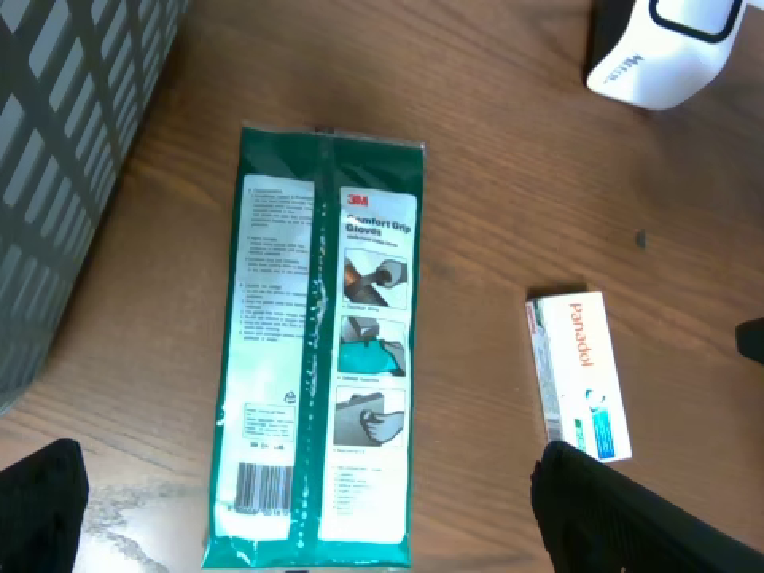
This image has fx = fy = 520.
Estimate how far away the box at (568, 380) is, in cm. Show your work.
Physical size ≈ 5.5 cm
Edges: (540, 385), (617, 372)
Size in pixels = √((617 - 540)² + (385 - 372)²) = 78 px
Distance from the camera = focal length · physical size / size in pixels = 520 · 5.5 / 78 = 36.7 cm
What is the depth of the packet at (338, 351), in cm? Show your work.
Physical size ≈ 12.9 cm
Edges: (224, 347), (412, 354)
Size in pixels = √((412 - 224)² + (354 - 347)²) = 188 px
Distance from the camera = focal length · physical size / size in pixels = 520 · 12.9 / 188 = 35.7 cm
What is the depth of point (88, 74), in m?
0.20
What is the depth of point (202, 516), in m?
0.34
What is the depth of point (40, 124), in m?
0.17
